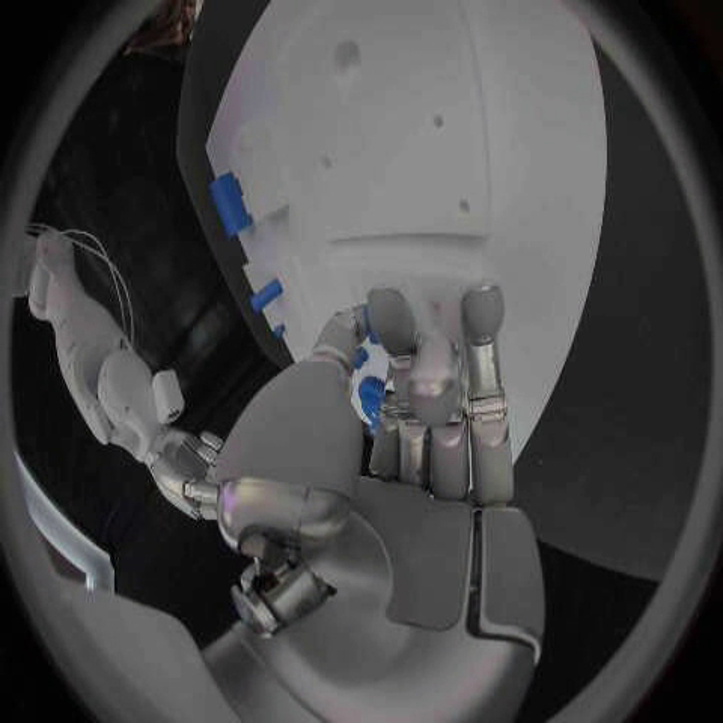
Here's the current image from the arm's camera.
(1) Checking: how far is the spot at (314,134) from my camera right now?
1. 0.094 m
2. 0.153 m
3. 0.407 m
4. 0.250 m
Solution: 1. 0.094 m
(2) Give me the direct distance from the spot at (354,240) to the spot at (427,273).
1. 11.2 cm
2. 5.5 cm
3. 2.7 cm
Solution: 2. 5.5 cm
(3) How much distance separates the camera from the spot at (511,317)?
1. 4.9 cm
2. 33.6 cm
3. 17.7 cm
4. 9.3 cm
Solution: 4. 9.3 cm
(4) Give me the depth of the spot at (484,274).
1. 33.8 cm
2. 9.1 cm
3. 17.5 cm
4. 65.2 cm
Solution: 2. 9.1 cm
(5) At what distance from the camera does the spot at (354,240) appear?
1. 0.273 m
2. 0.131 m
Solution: 2. 0.131 m
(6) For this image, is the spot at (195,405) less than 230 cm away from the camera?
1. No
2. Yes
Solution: 2. Yes
